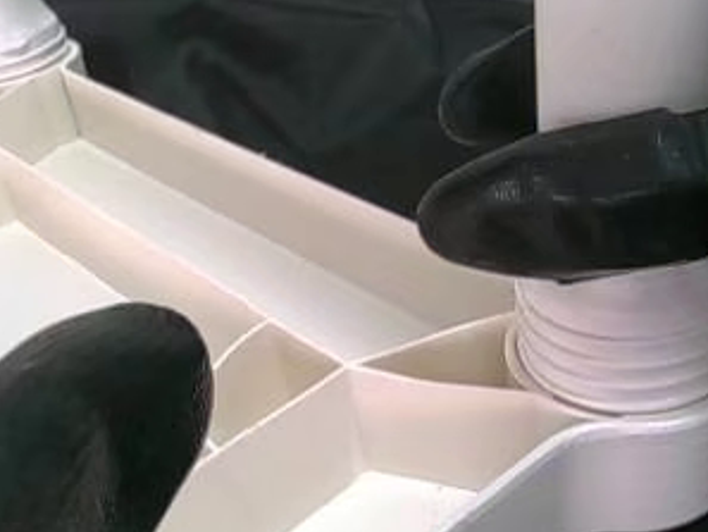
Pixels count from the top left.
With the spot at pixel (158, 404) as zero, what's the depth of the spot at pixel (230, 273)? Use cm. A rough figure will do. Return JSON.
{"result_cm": 22}
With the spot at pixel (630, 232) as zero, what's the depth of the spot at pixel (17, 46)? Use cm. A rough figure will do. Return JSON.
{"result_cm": 28}
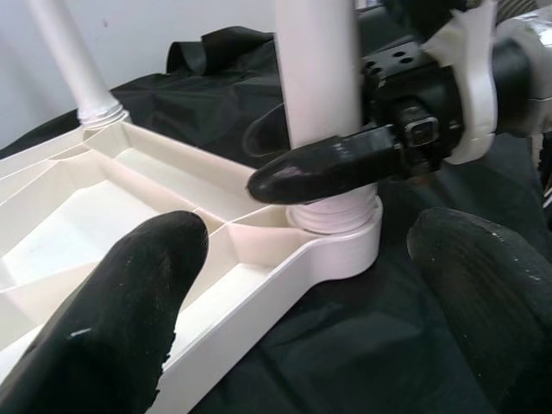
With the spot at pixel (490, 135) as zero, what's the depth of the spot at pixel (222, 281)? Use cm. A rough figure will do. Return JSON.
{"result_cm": 6}
